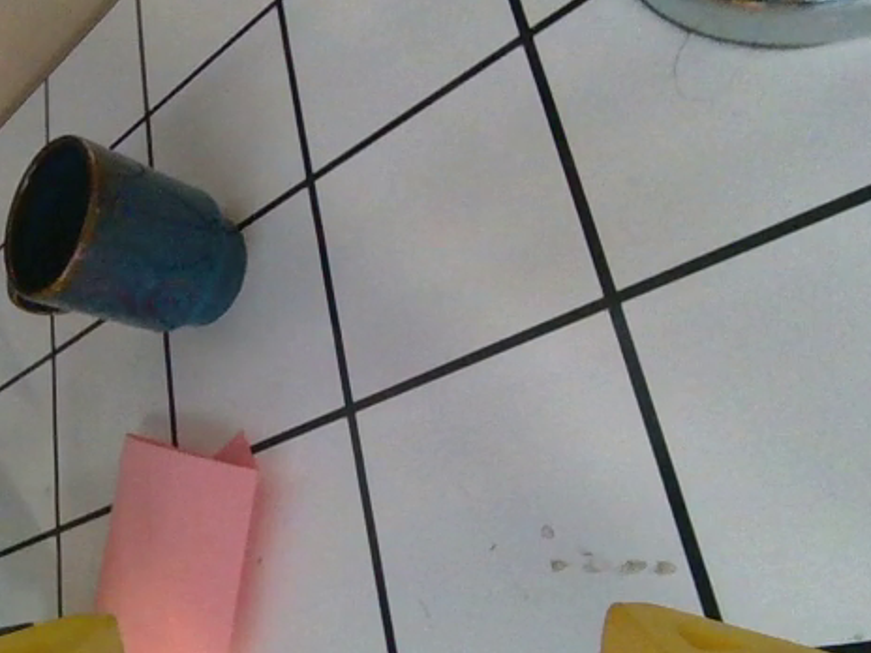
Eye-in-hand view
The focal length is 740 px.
1. Which vertical rule-of-thirds line is the mug nearer to: right or left?
(A) right (B) left
(B)
2. Imagine wiping the image blank with a sideways stroke beginning at the left border. Does the mug vanish ahead of the centre point?
(A) yes (B) no
(A)
3. Suppose the planner flips the frame vertically. Which side, right or left, holds the paper at (184,507)?
(A) right (B) left
(B)
